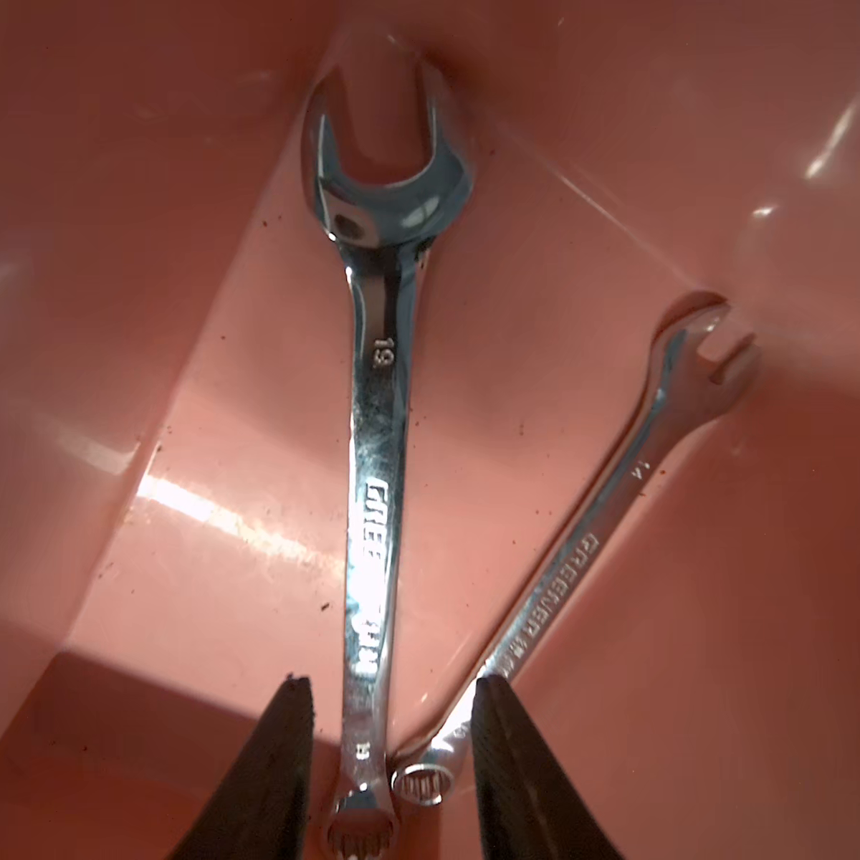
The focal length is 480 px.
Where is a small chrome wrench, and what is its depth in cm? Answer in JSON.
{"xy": [696, 389], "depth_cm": 13.2}
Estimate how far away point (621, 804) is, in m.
0.126
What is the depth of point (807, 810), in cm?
9.6
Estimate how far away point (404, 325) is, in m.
0.117
